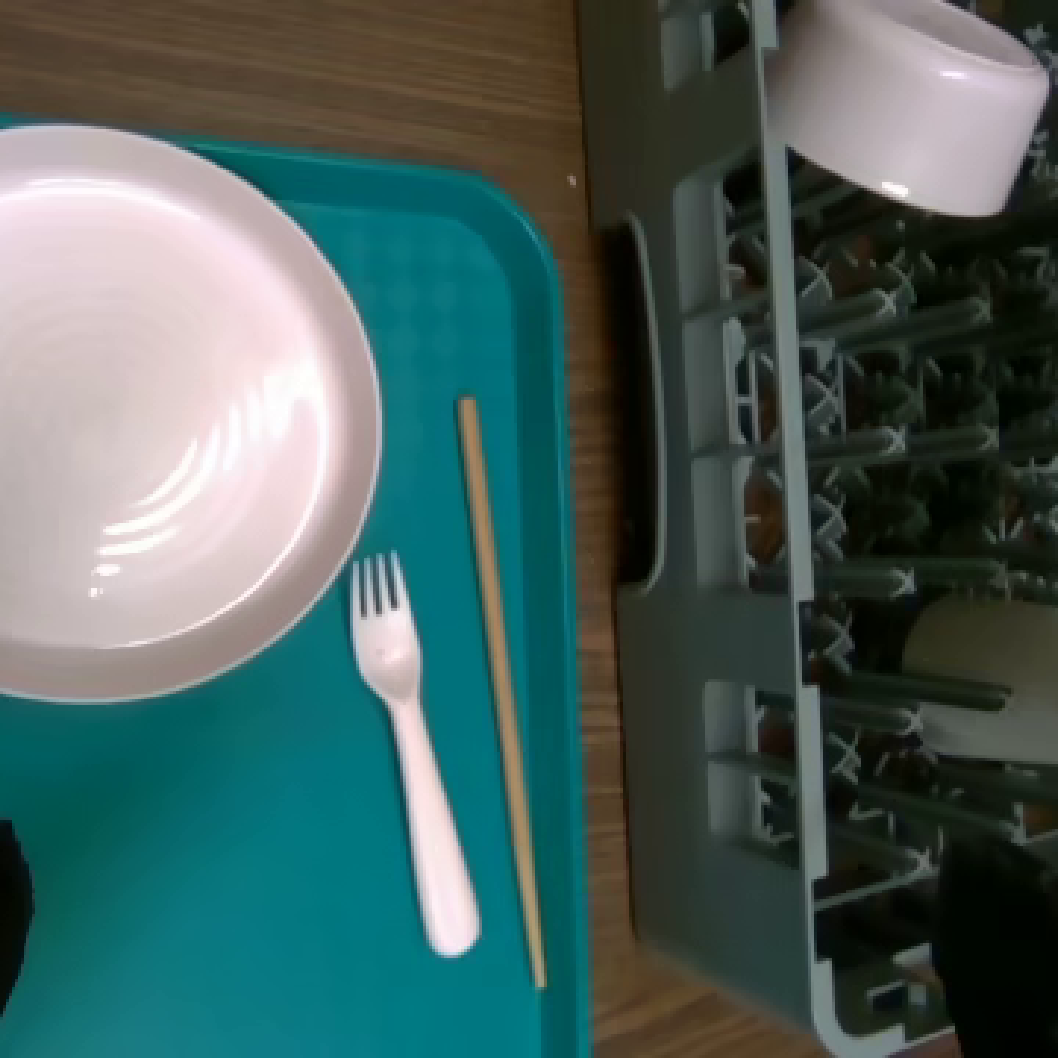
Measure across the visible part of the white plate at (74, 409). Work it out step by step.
Actual span: about 18.4 cm
Opposite edges: (72, 127), (72, 700)
Span in the image = 700 - 127 = 573 px
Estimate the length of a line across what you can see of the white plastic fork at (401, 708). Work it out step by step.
Actual span: about 15.7 cm
Opposite edges: (365, 560), (463, 953)
Span in the image = sqrt((463 - 365)^2 + (953 - 560)^2) = 405 px
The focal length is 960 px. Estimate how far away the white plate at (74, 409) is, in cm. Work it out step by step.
Depth = focal length * actual span / span in the image = 960 * 18.4 / 573 = 30.8 cm
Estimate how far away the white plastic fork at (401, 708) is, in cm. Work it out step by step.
Depth = focal length * actual span / span in the image = 960 * 15.7 / 405 = 37.2 cm
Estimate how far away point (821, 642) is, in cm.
42.1
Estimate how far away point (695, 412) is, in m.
0.363
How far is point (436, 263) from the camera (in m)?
0.376
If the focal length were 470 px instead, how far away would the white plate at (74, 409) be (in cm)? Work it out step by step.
Depth = focal length * actual span / span in the image = 470 * 18.4 / 573 = 15.1 cm
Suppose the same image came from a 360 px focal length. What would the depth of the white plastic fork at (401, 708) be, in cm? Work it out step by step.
Depth = focal length * actual span / span in the image = 360 * 15.7 / 405 = 14.0 cm
